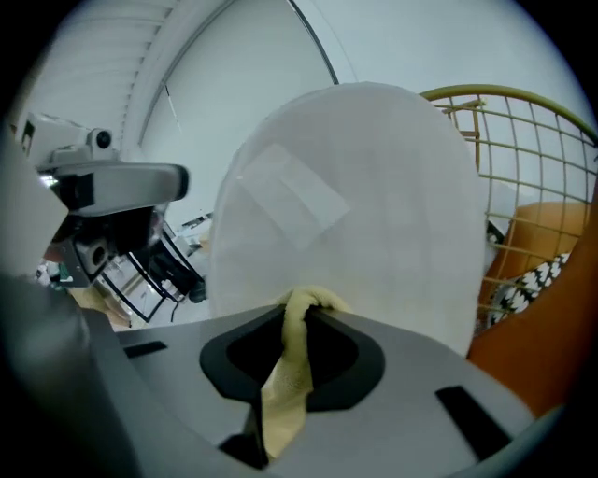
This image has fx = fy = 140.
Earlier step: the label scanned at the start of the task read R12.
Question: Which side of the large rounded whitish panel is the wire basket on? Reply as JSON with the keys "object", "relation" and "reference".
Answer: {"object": "wire basket", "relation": "to the right of", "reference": "large rounded whitish panel"}

Question: Distance between the point near 355,206 and point 214,146 please
Use centimeters. Use a full sentence.
Answer: The distance of the point near 355,206 from point 214,146 is about 183.0cm.

Question: How far away does the point near 355,206 sit from the point where this was shot? Use centimeters. Tell me briefly.
Answer: The point near 355,206 sits 11.8cm from the camera.

Question: Give the depth of point 325,147 relative to the camera. Use centimeters. Tell me briefly.
Answer: The image puts point 325,147 at a depth of 12.1cm.

Question: From this vantage point, how far off is point 380,244? Use centimeters. Tell me briefly.
Answer: The camera's distance to point 380,244 comes out to 11.2cm.

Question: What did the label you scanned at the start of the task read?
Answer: The label read R12.

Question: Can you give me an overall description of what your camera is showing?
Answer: The view is a wide, round-edged one of a bright room with pale walls. A large, rounded whitish panel fills the middle, with a gripper and a strip of pale yellow material in front of it. A wire basket stands to the right, and grey and black equipment is visible to the left.

